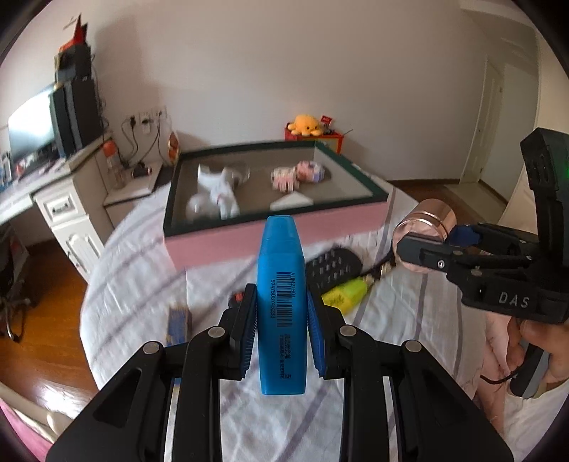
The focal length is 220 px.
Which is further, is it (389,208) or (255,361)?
(389,208)

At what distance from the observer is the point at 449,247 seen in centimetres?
11.4

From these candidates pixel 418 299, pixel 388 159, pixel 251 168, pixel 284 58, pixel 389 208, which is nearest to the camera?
pixel 418 299

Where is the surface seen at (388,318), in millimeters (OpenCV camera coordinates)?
(111, 87, 191)

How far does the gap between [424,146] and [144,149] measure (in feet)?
7.941

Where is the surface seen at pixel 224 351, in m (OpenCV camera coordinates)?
(-0.020, 0.043, 0.070)

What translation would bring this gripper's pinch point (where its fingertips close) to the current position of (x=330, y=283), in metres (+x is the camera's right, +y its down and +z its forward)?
(0.052, 0.016, 0.083)

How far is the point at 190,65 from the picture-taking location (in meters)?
0.867

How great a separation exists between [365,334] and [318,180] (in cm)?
34.8

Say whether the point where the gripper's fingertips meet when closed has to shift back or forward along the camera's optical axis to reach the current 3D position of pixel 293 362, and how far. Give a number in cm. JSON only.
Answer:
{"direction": "back", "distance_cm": 3.7}

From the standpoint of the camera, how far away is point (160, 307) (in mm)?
190

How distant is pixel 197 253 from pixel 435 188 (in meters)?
2.758

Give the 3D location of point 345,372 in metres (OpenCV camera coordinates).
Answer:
(0.023, 0.049, 0.063)

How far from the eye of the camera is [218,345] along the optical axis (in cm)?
6.9

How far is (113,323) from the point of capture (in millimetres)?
165

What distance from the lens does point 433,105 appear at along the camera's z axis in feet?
4.760

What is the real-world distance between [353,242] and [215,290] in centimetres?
18.2

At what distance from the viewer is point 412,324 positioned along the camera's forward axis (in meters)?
0.182

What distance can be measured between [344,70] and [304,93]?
1.168ft

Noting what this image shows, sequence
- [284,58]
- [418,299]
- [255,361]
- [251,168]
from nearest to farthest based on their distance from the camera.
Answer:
1. [255,361]
2. [418,299]
3. [251,168]
4. [284,58]

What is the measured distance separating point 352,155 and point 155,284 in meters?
1.703

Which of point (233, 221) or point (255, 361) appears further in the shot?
point (233, 221)

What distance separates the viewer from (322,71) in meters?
1.109

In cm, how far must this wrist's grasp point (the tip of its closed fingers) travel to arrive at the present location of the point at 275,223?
4.2

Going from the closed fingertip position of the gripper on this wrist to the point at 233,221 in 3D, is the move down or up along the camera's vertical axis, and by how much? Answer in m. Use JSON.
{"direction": "up", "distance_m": 0.047}

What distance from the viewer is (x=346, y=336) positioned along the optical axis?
72 mm

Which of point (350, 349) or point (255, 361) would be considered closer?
point (350, 349)
